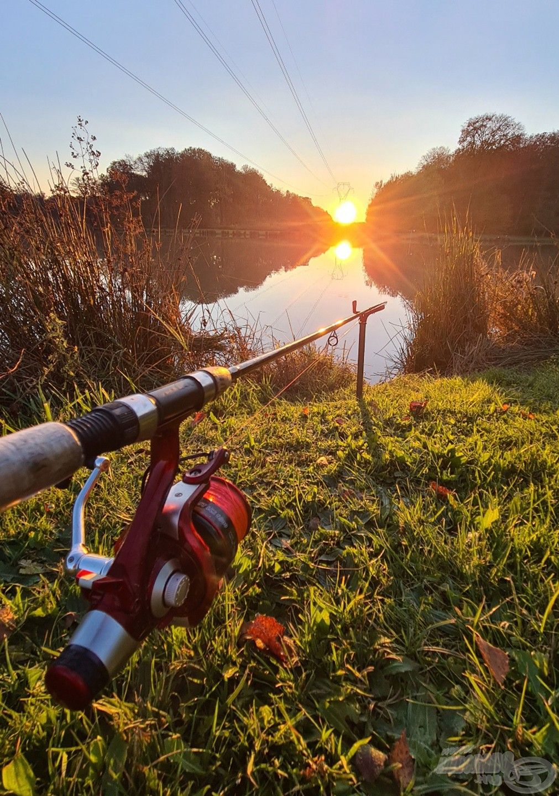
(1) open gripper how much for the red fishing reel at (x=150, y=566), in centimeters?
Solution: It measures about 6.7 centimeters.
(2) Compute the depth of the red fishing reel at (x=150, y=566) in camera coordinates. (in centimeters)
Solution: That's 19.7 centimeters.
